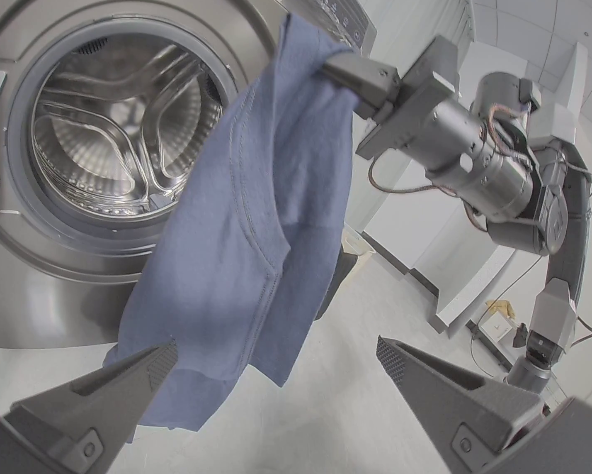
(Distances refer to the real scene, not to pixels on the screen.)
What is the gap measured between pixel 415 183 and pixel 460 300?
1.305m

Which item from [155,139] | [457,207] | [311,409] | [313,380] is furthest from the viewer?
[457,207]

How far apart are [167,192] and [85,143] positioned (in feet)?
0.818

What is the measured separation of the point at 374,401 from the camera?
66.5cm

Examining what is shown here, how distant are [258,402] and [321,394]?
22.3 centimetres

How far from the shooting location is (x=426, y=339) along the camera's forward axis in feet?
4.293

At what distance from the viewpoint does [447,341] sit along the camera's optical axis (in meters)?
1.477

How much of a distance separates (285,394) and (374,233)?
2.237m

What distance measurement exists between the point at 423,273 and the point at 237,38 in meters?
2.812

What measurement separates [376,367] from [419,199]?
6.387 ft

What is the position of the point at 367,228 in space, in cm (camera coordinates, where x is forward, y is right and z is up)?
(255.2, 85.6, 10.1)

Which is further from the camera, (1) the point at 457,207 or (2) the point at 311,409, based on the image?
(1) the point at 457,207

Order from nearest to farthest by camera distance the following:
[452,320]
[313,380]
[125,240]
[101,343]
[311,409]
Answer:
[125,240]
[101,343]
[311,409]
[313,380]
[452,320]

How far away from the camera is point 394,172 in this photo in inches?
81.01

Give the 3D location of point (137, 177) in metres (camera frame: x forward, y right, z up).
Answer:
(0.467, -0.418, 0.159)

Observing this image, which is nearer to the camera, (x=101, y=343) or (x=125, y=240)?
(x=125, y=240)

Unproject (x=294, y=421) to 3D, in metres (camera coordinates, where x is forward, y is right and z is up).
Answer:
(0.476, 0.007, -0.499)

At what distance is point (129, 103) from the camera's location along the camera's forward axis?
0.345 meters

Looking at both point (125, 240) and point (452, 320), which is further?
point (452, 320)

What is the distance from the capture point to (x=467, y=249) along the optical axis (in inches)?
81.13

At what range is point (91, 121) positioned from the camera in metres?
0.312

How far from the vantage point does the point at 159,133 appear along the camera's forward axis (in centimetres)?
43.5

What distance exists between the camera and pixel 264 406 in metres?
0.474
